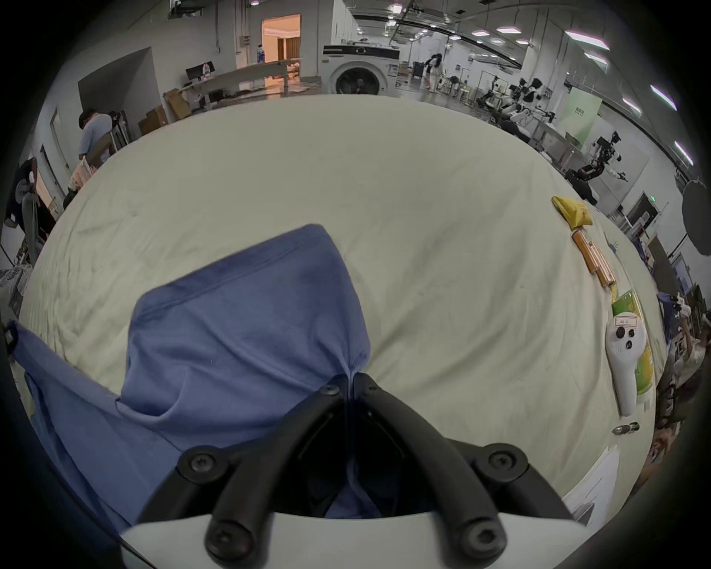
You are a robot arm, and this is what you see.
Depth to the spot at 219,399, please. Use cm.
The spot at 219,399 sits about 14.2 cm away.
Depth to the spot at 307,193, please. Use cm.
Looks like 18.6 cm.
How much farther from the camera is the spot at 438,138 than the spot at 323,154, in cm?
The spot at 438,138 is farther by 7.2 cm.
